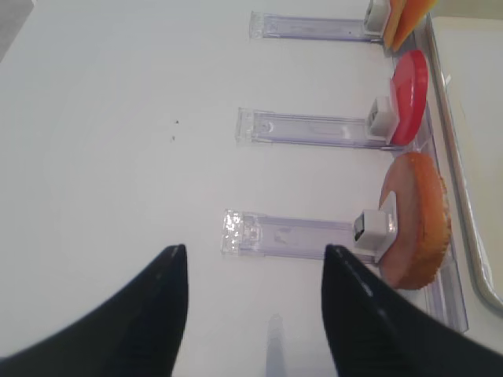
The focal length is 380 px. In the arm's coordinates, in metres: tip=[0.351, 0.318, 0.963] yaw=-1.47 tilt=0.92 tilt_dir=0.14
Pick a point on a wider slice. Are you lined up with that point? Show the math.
Wider slice: pixel (409, 265)
Going straight down, the gripper lands at: (264, 344)
Error right in the image ≈ 0.093 m
Error up in the image ≈ 0.036 m
Image right, in the arm's axes = (cos(yaw), sin(yaw)) = (cos(-1.47), sin(-1.47)) = (0.101, -0.995)
Image up, in the arm's axes = (-sin(yaw), cos(yaw)) = (0.995, 0.101)
Move = error right * image right + error up * image up = 0.093 * (0.101, -0.995) + 0.036 * (0.995, 0.101) = (0.045, -0.089) m
Target = tip + move = (0.351, 0.318) + (0.045, -0.089) = (0.396, 0.229) m
Distance to move = sqrt(0.045^2 + (-0.089)^2) = 0.100 m
Lined up (within 0.02 m)? 0.100 >= 0.02, so no
